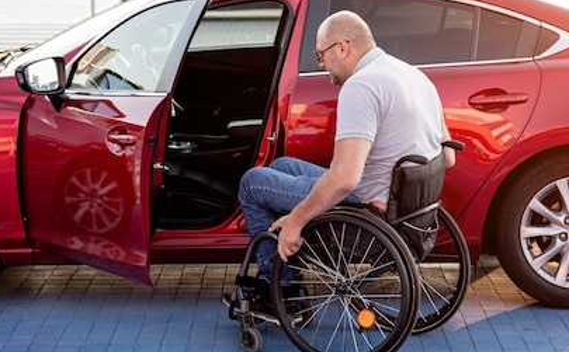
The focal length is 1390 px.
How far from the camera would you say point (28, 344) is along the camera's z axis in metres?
5.96

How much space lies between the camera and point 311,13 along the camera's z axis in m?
6.42

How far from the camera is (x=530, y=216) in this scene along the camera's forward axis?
6325 millimetres

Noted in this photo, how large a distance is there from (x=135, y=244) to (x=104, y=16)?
1.36m

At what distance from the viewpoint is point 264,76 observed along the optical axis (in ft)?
25.6

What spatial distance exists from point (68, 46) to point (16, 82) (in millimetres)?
332

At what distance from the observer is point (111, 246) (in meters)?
6.12

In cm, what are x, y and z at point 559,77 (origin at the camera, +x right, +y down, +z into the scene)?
(124, -44, 625)

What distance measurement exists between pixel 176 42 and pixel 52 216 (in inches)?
37.9

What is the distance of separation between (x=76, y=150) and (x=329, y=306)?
4.29 feet

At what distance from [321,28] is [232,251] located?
1234mm

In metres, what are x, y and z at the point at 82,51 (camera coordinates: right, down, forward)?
(-0.94, -0.58, 6.48)

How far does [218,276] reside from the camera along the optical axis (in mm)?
7064

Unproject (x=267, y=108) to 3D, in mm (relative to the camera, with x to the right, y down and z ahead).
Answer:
(-76, -303, 6259)

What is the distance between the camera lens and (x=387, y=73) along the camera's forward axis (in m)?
5.51

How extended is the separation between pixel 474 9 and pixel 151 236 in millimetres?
1814

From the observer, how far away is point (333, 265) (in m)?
5.67

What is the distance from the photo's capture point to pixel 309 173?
5895 mm
